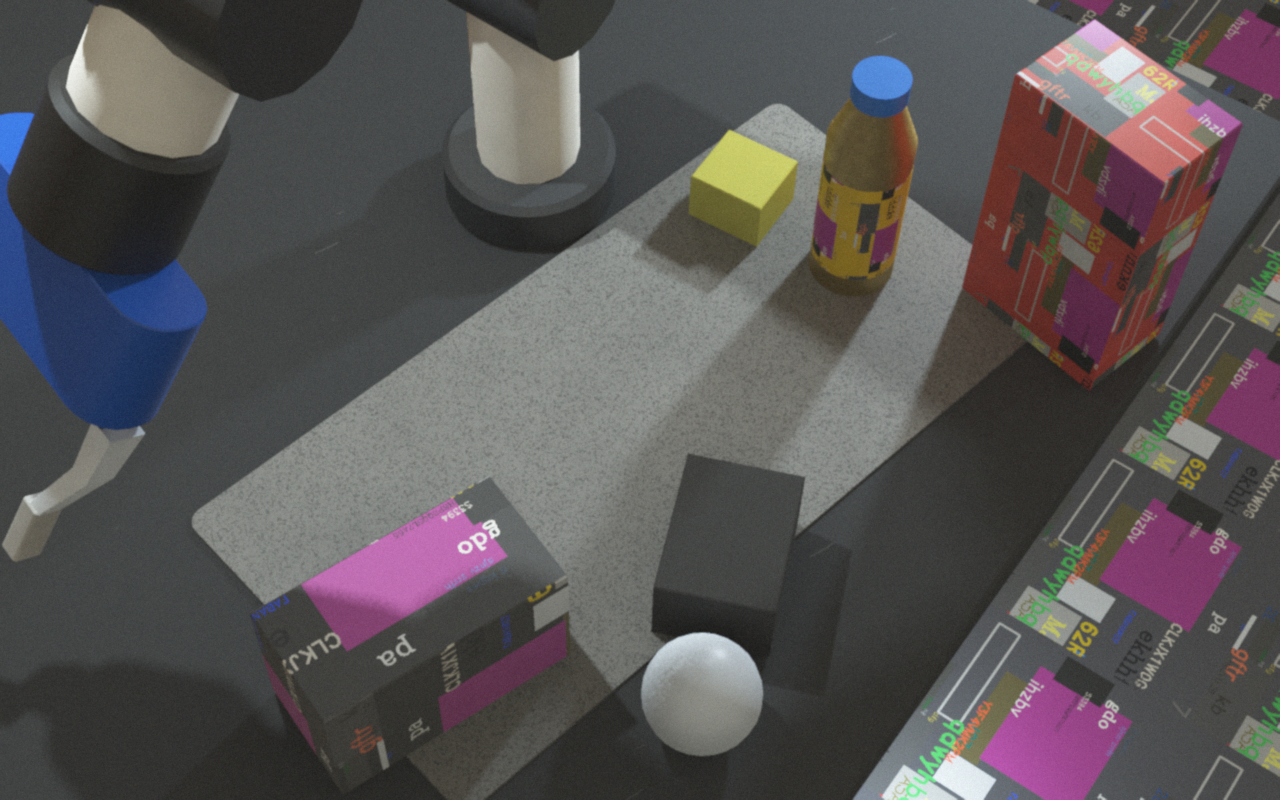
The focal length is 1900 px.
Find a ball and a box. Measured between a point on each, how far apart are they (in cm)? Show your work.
Ball: at (702, 694), depth ≈ 86.0 cm
Box: at (1095, 201), depth ≈ 93.1 cm
Gap across the image ≈ 30.2 cm
Depth gap = 93.1 - 86.0 = 7.1 cm
Straight-line distance = √(gap across the image² + depth gap²) = √(30.2² + 7.1²) = 31.0 cm
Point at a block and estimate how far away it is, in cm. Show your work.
Pixel: (742, 187)
Edge pixels: (699, 166), (785, 207)
Span in pixels = √((785 - 699)² + (207 - 166)²) = 95 px
Physical span ≈ 5.4 cm
Distance = focal length · physical span / span in pixels = 1900 · 5.4 / 95 = 108.0 cm
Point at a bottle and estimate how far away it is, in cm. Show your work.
Pixel: (864, 181)
Edge pixels: (821, 168), (909, 183)
Span in pixels = √((909 - 821)² + (183 - 168)²) = 89 px
Physical span ≈ 4.6 cm
Distance = focal length · physical span / span in pixels = 1900 · 4.6 / 89 = 98.2 cm
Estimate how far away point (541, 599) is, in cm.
86.5
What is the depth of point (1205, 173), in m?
0.918
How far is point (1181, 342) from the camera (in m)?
1.967
